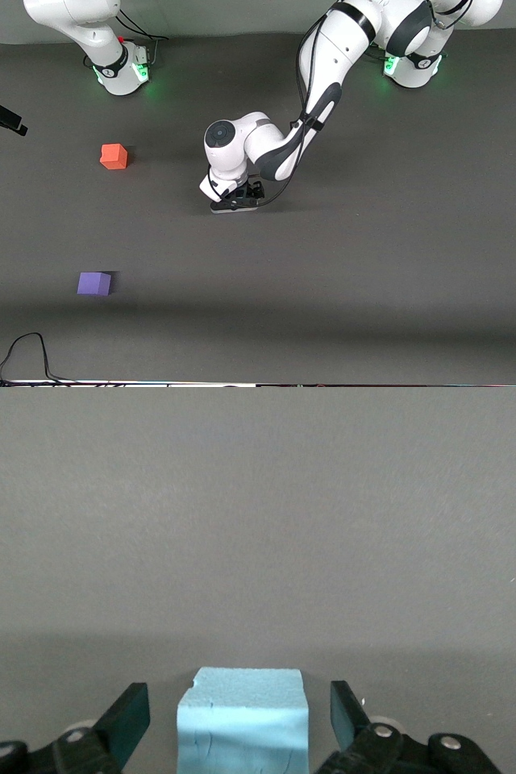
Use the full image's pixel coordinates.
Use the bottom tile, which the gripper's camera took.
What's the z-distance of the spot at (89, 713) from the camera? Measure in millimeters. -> Somewhere near 187 millimeters.
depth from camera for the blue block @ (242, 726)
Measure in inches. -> 5.5 inches or so.
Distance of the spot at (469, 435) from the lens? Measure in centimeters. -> The camera is 17.8 centimeters from the spot at (469, 435).
